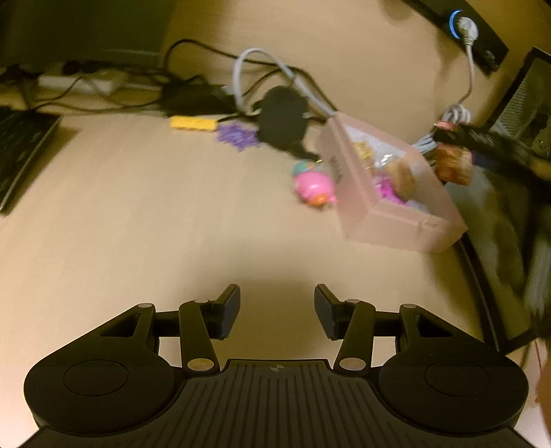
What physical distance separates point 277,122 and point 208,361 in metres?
0.318

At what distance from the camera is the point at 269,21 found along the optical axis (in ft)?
1.006

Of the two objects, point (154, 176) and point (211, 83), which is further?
point (211, 83)

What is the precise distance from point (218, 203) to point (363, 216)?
0.155 meters

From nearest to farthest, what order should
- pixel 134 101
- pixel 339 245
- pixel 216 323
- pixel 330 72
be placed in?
pixel 216 323 < pixel 339 245 < pixel 134 101 < pixel 330 72

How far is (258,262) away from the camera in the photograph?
0.234m

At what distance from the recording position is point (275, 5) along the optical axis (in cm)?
28.7

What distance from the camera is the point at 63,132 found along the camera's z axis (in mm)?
236

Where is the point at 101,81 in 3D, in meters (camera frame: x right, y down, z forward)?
(-0.275, -0.227, 0.291)

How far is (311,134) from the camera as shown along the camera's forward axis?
17.10 inches

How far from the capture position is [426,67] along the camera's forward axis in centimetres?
34.7

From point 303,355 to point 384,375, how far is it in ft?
0.496

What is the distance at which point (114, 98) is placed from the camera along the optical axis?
310 mm

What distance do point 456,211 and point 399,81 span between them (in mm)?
247

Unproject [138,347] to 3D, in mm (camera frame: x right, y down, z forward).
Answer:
(-41, 36, 63)

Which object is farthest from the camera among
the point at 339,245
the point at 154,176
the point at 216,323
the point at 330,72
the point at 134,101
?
the point at 330,72

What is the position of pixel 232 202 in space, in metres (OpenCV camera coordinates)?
(-0.046, -0.025, 0.269)

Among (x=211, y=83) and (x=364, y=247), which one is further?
(x=211, y=83)

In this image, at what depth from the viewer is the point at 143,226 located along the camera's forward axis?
0.691 ft

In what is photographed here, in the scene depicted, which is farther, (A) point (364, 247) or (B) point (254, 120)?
(B) point (254, 120)

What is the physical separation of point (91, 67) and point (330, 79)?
0.412 meters

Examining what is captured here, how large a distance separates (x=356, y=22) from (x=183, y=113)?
0.307 m

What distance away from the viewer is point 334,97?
409mm
